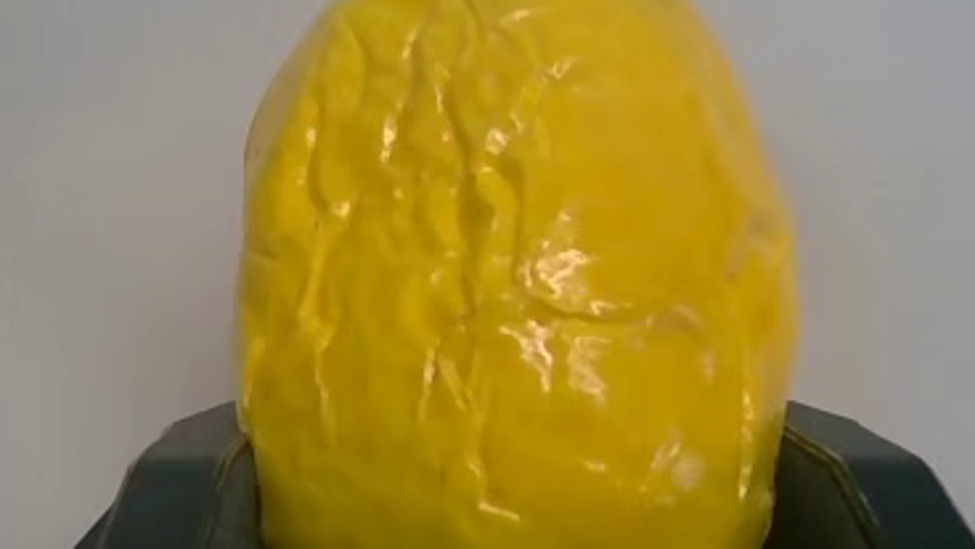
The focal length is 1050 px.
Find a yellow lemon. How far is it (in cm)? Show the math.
Pixel: (520, 253)
Endpoints: (239, 318), (793, 318)
Apparent size = 793 - 239 = 554 px
Actual size: about 4.4 cm
Distance from the camera = focal length * actual size / apparent size = 1050 * 4.4 / 554 = 8.3 cm
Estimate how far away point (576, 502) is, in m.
0.072
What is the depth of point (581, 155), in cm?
7.8
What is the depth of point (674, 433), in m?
0.075
